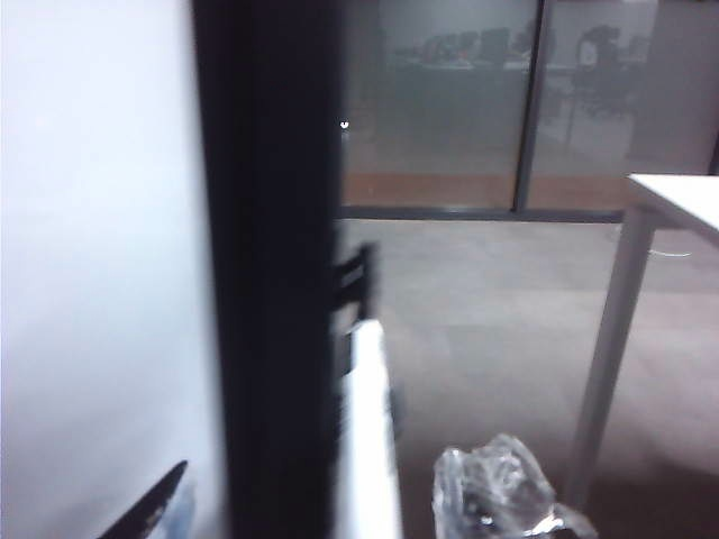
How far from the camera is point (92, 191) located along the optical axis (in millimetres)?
135

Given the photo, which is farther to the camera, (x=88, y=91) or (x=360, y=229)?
(x=360, y=229)

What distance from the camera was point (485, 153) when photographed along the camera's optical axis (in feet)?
7.78

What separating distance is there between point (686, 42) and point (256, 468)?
2.68m

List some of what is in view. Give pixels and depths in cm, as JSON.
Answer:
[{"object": "white table", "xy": [674, 207], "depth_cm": 72.6}]

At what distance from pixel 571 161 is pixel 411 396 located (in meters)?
1.56

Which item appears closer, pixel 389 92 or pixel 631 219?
pixel 631 219

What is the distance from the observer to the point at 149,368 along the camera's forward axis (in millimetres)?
155

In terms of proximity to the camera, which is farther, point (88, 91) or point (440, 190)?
point (440, 190)

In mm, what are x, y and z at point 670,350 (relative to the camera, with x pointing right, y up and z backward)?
(990, -270, -1672)

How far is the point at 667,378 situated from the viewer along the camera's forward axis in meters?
1.54

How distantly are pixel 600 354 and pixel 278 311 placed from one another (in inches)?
37.12

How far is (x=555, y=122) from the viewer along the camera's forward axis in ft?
7.61

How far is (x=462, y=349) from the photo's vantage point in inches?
62.86

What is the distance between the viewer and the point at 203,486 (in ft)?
0.57

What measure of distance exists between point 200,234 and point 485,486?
99 millimetres

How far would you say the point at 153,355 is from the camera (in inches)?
6.05

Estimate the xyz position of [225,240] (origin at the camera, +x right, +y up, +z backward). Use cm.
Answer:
(-3.7, 0.7, -13.3)
